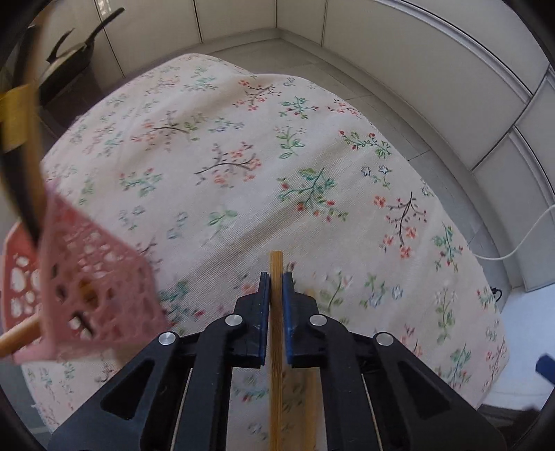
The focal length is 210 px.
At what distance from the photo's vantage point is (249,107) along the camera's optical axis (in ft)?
0.655

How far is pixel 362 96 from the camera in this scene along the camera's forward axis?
2.039 feet

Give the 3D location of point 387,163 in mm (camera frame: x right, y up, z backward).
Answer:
(101, 58, -171)

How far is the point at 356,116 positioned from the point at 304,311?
0.204m

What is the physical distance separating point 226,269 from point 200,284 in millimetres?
21

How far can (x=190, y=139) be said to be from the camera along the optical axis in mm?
183

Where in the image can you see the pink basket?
(87, 288)

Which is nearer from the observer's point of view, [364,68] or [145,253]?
[145,253]

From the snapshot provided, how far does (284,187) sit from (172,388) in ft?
0.472

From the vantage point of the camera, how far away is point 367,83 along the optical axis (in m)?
0.611

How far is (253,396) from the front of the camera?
0.347 feet

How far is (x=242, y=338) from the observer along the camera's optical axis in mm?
72

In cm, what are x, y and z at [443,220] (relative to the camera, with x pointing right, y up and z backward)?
(14.8, 0.6, -14.9)

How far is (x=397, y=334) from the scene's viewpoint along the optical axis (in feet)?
0.393

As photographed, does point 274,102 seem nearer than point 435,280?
No

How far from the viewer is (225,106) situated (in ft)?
0.653

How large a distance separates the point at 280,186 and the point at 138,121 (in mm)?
192

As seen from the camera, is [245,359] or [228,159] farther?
[228,159]
